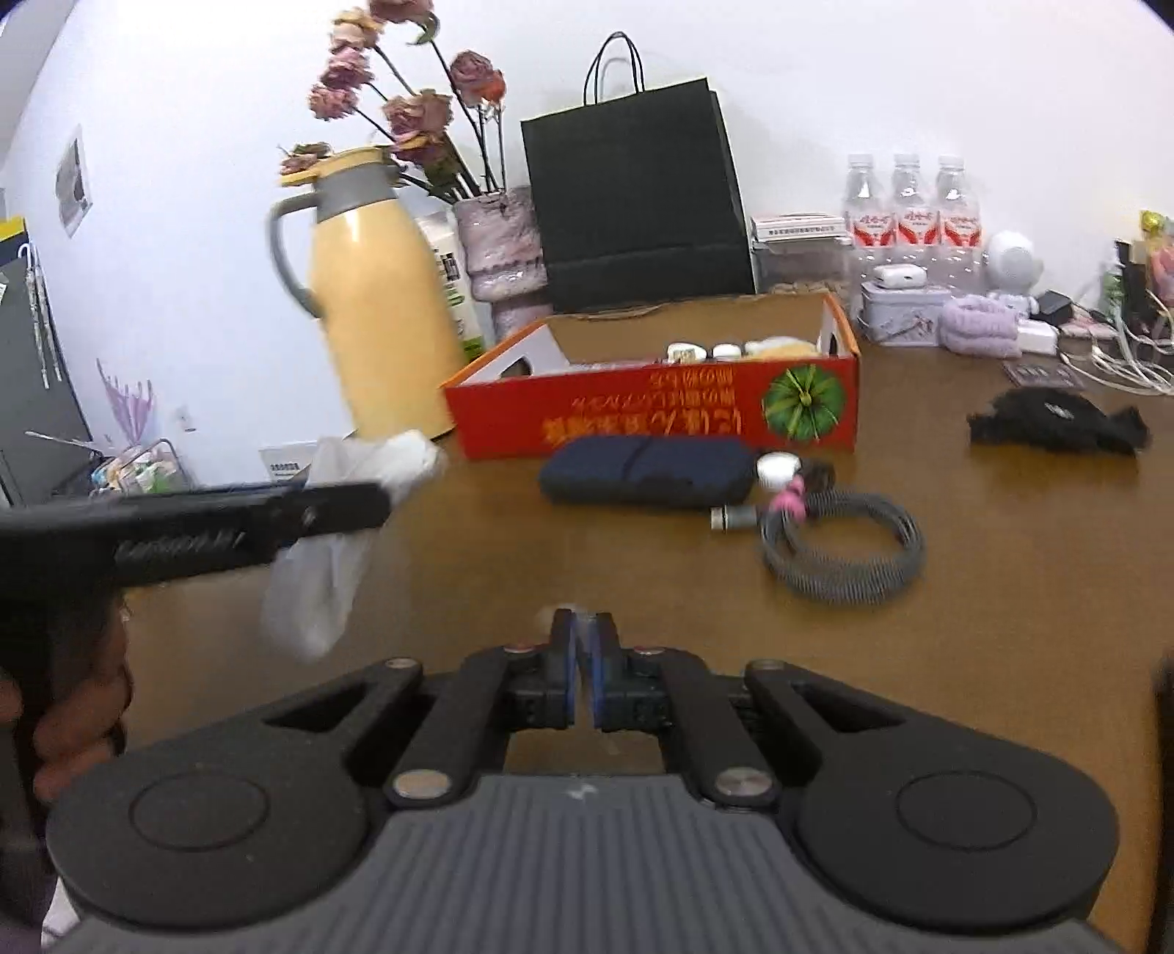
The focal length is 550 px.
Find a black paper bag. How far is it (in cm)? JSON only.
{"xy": [637, 203], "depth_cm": 58.0}
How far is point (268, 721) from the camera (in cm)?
6.4
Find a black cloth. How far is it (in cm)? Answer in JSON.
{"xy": [1054, 419], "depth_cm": 28.1}
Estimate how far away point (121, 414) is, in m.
1.494
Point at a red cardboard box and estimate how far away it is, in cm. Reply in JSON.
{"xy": [540, 392], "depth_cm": 41.1}
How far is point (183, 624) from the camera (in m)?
0.334
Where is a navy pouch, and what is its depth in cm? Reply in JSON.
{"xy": [658, 472], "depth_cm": 33.4}
